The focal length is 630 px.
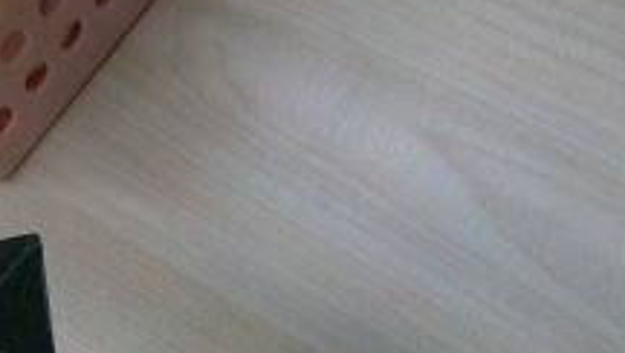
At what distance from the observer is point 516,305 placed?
16.6 centimetres

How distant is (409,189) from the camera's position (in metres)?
0.18

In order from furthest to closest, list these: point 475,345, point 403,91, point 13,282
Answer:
point 403,91
point 475,345
point 13,282

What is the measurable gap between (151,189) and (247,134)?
0.03 meters

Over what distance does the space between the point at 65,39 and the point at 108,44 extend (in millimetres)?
16

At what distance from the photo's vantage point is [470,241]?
0.17 meters

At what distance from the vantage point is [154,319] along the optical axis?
0.16 meters

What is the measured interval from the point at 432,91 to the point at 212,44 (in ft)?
0.22

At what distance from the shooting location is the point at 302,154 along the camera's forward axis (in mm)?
181

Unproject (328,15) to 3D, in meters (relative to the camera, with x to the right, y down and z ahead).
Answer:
(0.005, -0.049, 0.196)

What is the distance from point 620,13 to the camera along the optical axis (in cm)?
19.6

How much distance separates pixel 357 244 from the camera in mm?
171

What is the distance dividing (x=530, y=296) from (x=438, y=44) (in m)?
0.08

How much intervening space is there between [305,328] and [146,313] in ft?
0.14

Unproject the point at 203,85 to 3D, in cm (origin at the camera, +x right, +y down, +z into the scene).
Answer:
(-3.2, -2.7, 18.8)

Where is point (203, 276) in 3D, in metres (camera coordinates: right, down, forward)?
(-0.030, 0.027, 0.169)

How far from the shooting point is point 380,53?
0.629ft

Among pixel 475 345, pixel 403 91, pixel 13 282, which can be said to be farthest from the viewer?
pixel 403 91

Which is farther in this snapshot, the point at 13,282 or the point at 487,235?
the point at 487,235

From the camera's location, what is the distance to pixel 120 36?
0.19m

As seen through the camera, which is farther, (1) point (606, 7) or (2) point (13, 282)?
(1) point (606, 7)

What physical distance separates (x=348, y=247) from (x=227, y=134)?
0.05 metres
